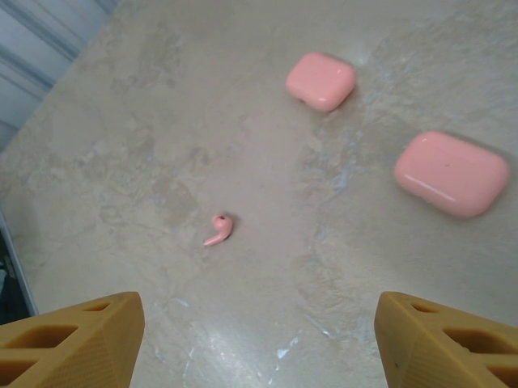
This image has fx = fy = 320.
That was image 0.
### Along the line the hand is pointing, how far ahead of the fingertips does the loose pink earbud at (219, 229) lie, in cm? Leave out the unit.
15.9

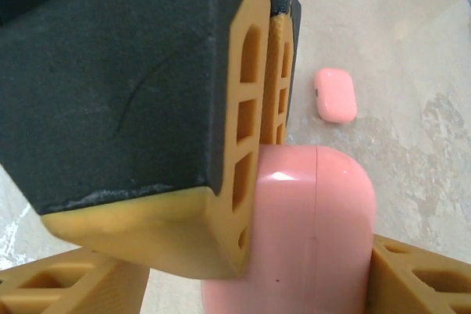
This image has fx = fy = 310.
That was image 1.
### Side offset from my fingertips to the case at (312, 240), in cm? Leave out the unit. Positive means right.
+1.4

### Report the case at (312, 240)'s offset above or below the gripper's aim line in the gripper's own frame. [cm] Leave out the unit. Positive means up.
+2.1

